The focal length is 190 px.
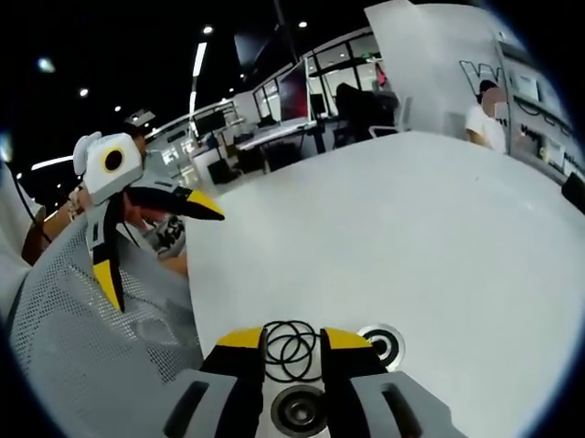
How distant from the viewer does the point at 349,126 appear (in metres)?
1.574

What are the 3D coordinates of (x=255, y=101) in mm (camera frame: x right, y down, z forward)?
(-861, -2887, 3495)

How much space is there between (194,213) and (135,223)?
109mm

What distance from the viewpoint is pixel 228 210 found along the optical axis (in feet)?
1.320

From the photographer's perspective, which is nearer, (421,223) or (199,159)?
(421,223)

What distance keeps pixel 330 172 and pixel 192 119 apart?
433.1cm

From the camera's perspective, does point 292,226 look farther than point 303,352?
Yes

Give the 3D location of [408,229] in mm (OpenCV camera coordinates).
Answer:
(146, -4, 219)

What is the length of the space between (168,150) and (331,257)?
4.554 meters

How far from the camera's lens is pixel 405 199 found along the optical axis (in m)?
0.273

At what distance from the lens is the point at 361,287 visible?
0.572 feet

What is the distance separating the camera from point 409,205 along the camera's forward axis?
0.257 meters

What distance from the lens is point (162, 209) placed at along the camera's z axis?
0.649 ft

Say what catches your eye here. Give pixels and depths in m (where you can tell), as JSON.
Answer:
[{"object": "black rubber rings", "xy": [292, 350]}, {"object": "white desk", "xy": [393, 229], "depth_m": 0.227}]

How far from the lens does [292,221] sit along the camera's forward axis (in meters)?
0.300

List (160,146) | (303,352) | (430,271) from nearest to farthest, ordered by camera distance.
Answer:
(303,352) → (430,271) → (160,146)

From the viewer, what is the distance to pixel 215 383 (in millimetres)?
50

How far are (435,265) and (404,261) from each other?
0.037 m
